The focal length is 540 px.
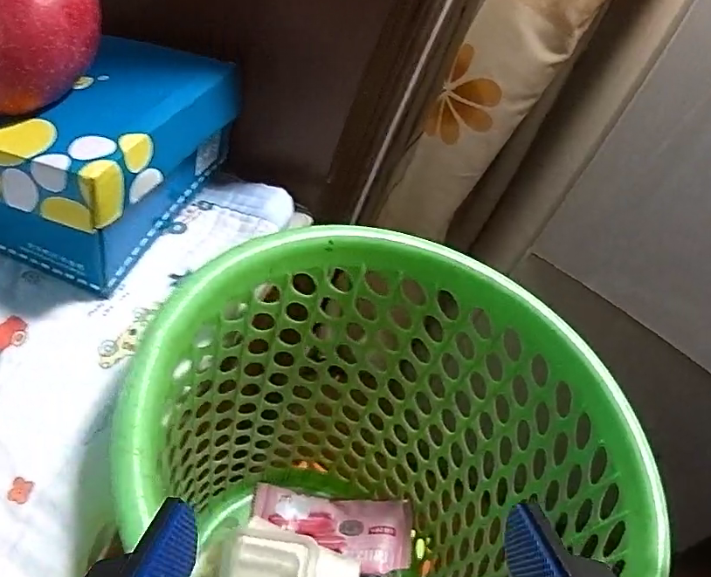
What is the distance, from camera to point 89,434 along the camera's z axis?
0.707 feet

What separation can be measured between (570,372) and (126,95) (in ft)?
0.986

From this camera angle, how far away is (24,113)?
0.241m

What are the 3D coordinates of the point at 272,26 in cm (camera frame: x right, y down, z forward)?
(-5.1, -16.9, 31.3)

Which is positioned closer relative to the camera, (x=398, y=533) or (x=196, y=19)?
(x=196, y=19)

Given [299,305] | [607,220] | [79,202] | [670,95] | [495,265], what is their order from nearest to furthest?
[79,202]
[299,305]
[670,95]
[607,220]
[495,265]

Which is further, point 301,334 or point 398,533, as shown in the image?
point 398,533

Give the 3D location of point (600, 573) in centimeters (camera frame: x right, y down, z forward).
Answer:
(4.5, 5.0, 8.0)

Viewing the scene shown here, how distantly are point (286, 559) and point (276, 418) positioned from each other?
99mm

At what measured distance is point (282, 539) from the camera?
1.074ft

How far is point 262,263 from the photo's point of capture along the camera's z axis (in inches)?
10.27

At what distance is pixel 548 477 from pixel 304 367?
17.3 centimetres

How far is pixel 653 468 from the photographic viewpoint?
248 millimetres

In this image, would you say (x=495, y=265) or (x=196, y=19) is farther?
(x=495, y=265)

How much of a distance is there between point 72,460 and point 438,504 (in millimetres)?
275

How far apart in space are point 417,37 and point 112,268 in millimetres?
233

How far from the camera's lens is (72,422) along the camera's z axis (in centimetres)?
21.8

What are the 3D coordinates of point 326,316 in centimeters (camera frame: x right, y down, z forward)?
(-1.7, 1.6, 32.0)

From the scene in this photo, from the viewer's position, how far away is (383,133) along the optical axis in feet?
1.256

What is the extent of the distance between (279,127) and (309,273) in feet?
0.413

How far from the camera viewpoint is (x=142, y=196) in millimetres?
273

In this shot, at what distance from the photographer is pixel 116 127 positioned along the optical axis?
0.245m

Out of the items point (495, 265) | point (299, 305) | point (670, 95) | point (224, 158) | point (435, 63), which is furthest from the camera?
point (495, 265)
